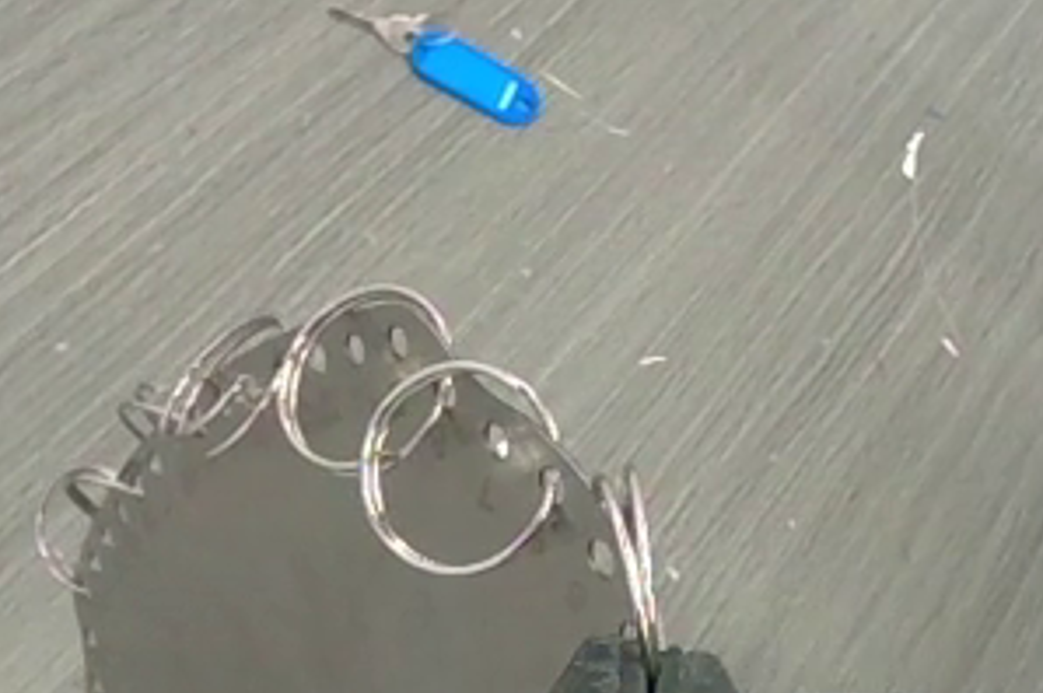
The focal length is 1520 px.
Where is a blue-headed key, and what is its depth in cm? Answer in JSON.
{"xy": [453, 68], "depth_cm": 52.4}
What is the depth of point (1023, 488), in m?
0.546
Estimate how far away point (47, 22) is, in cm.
46.9
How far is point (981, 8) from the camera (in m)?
0.667
